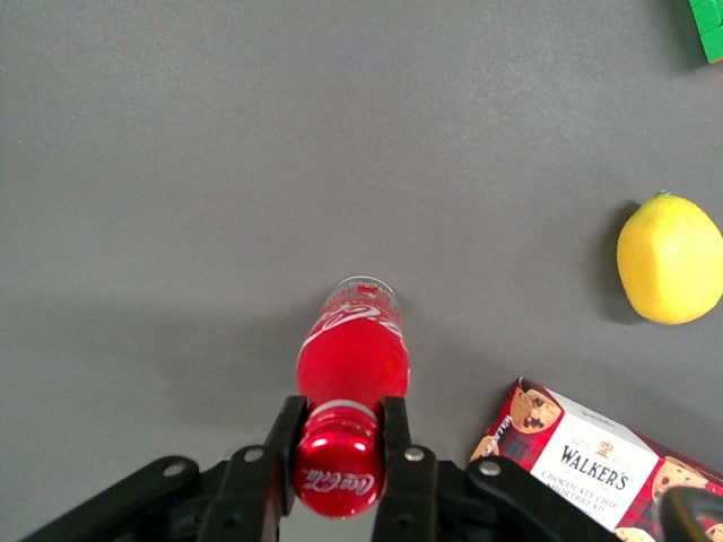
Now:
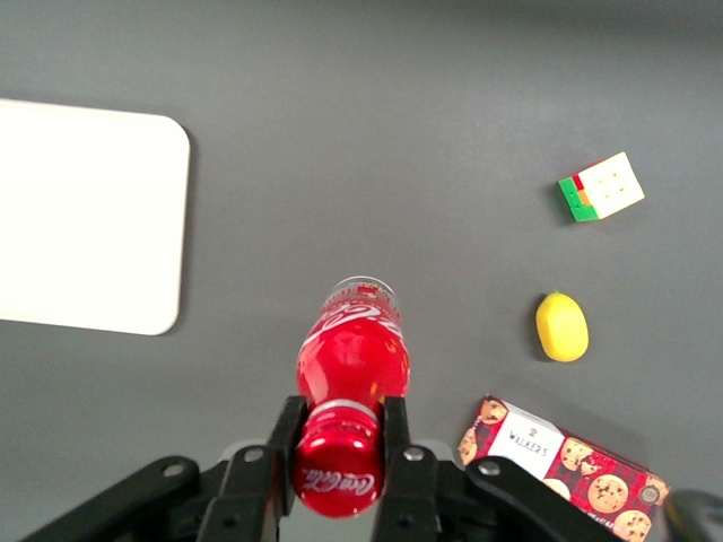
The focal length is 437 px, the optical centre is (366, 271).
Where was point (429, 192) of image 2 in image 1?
out of view
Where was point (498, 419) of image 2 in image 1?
[545, 425]
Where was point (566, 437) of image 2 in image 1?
[662, 457]
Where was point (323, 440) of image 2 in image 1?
moved
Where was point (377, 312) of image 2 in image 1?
moved
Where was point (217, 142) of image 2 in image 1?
out of view
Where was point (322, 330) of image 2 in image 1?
moved
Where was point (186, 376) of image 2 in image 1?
out of view
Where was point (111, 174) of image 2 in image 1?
out of view
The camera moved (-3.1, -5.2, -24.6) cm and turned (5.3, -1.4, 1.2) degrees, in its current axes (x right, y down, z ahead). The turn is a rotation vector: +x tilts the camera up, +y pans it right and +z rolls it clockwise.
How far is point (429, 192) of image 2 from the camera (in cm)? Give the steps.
Same point in image 1: out of view, so can't triangulate
Estimated depth ~ 53.2 cm
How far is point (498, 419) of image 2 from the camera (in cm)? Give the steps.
Same point in image 1: (545, 425)
Lens distortion: small
With the camera's turn undone = (545, 425) rotated by (-5.3, 1.4, -1.2) degrees = (569, 470)
Disparity in x = 569 - 498 = 71 px
Pixels from centre = 569 - 366 = 203 px
Depth = (focal length * move right - pixels from centre * move ahead) / disparity = (437 * (-3.1) - 203 * (-24.6)) / 71 = (-1354.7 - (-4993.8)) / 71 = 3639.1 / 71 = 51.3 cm
